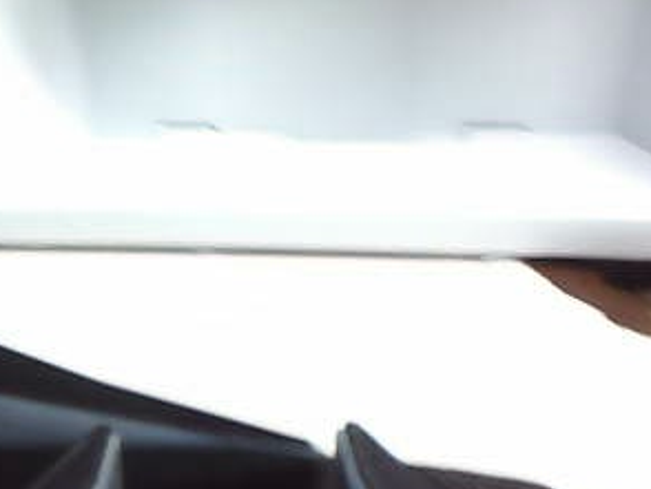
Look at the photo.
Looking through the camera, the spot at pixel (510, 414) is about 242mm away.
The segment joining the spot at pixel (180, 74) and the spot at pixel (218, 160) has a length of 31mm.
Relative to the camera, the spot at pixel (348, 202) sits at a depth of 302mm.
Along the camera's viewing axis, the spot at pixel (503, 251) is 290mm out.
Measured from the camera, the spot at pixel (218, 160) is 329mm away.
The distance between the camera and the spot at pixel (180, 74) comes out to 319mm.
